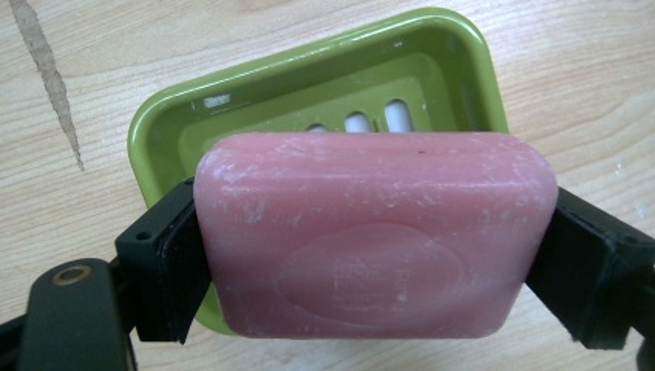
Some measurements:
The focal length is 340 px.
1. I'm trying to tell which is farther from the camera, the spot at 14,223 or the spot at 73,282.
It's the spot at 14,223.
2. How far away from the viewer does the olive-green plastic soap dish at 166,132 sit?
12.3 cm from the camera.
3. Straight-line distance, the spot at 441,84 to the olive-green plastic soap dish at 166,132?
My estimate is 10.8 cm.
4. How far is the spot at 91,285 from where the picture was taken?
I'd estimate 6.1 cm.
